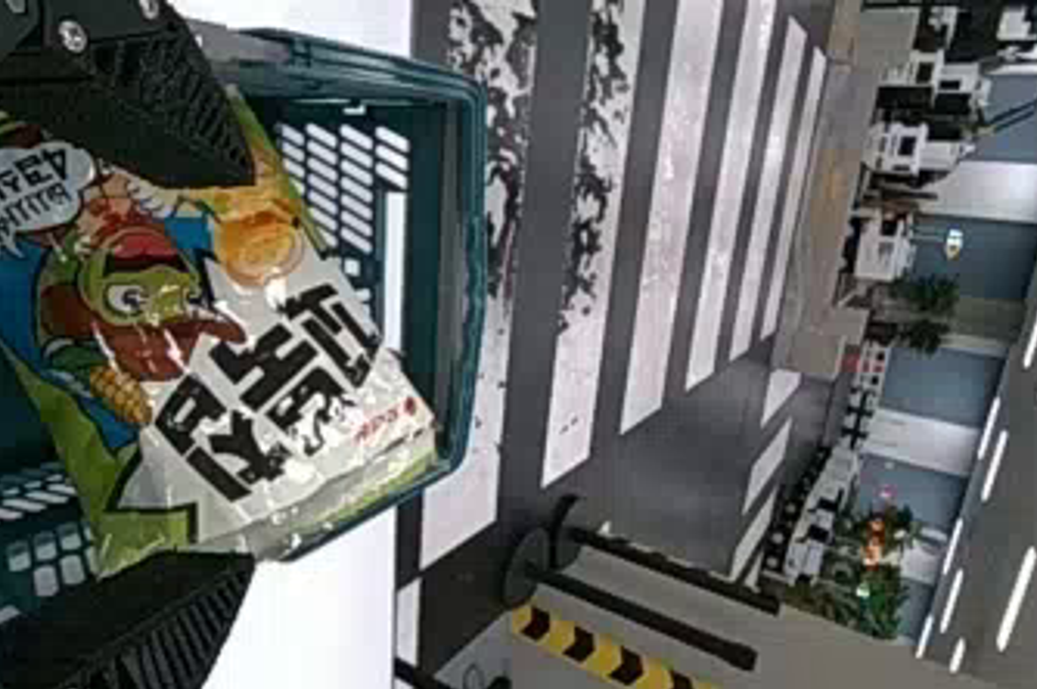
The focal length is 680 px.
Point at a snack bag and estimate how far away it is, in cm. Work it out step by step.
Location: (237, 414)
Opposite edges: (20, 376), (311, 229)
Span in the image = √((311 - 20)² + (376 - 229)²) = 326 px
Actual span ≈ 13.3 cm
Distance from the camera = focal length × actual span / span in the image = 680 × 13.3 / 326 = 27.7 cm
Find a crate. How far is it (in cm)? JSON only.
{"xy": [374, 116], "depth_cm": 34.7}
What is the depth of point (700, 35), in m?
2.968
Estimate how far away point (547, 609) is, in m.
2.638
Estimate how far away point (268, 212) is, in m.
0.308
